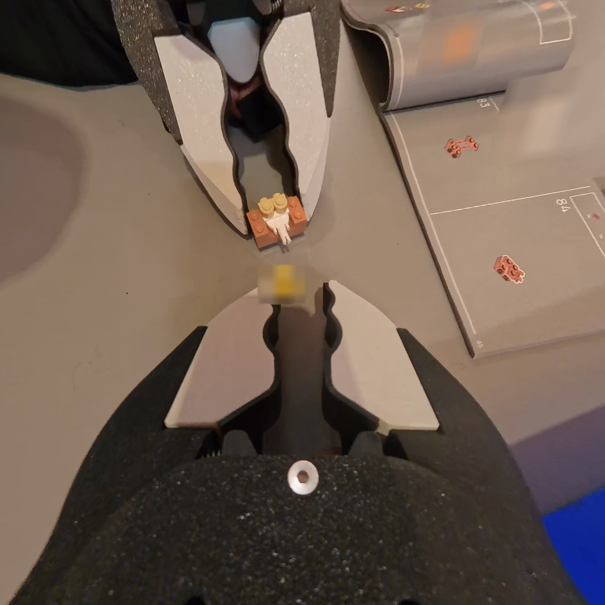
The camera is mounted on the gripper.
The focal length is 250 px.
Query: How far does the surface at (223,181) sit from the surface at (35,20), in cm?
Result: Somewhere around 20.1 cm.
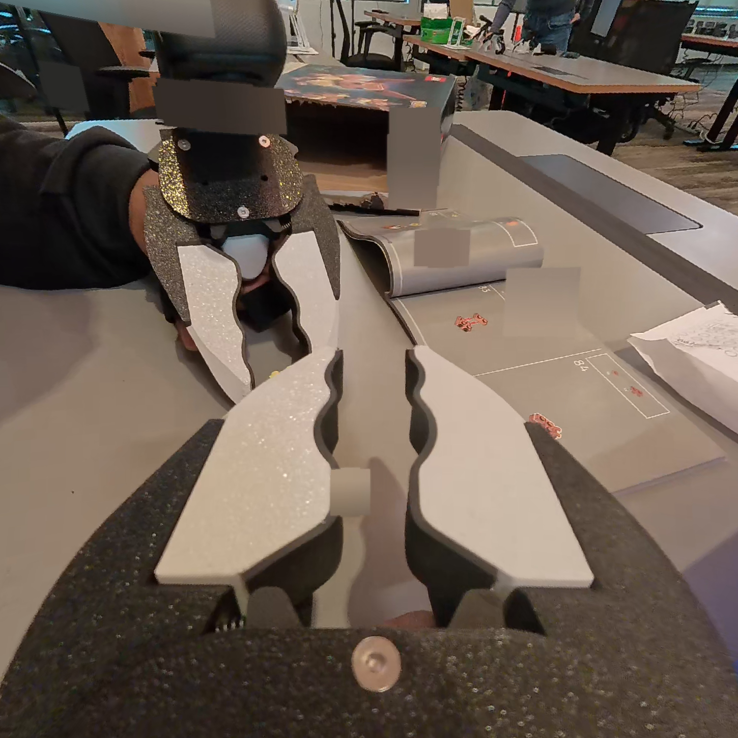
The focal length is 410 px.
Query: How far does the surface at (375,437) sit from the surface at (311,152), in cm?
Result: Somewhere around 49.3 cm.
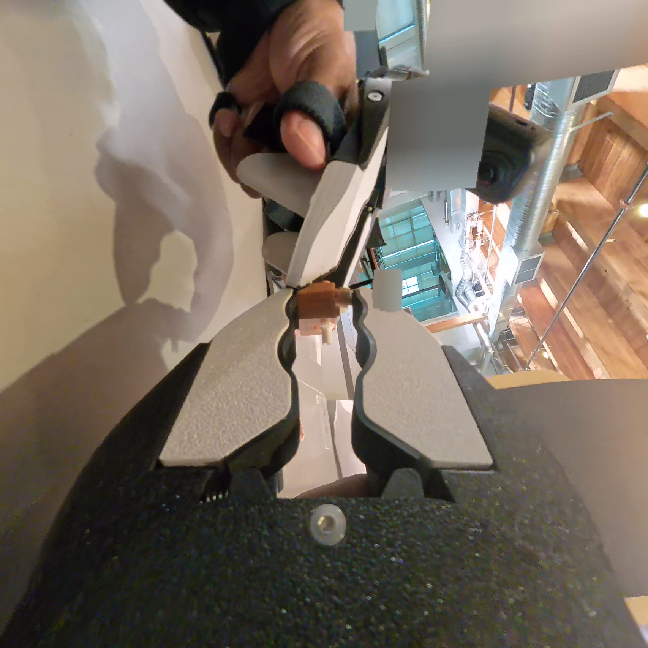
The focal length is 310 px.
Query: How far does the surface at (284,342) sit from the surface at (386,632), in cm?
Result: Somewhere around 6.9 cm.
